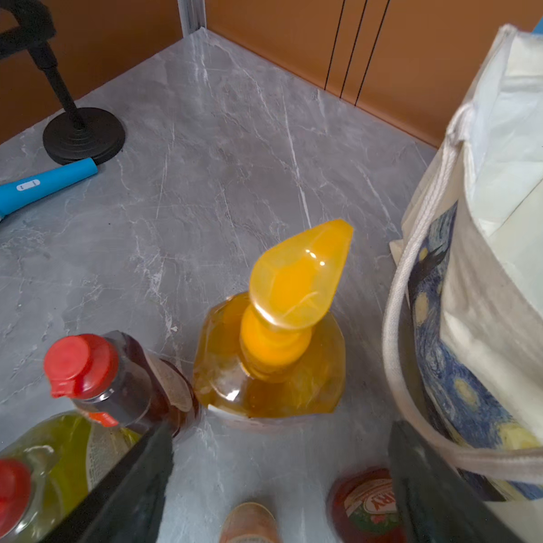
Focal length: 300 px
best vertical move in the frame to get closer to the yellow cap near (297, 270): up
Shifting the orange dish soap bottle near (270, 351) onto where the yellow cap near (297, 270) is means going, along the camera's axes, 1.1 cm to the right, 3.5 cm up and 2.5 cm back.
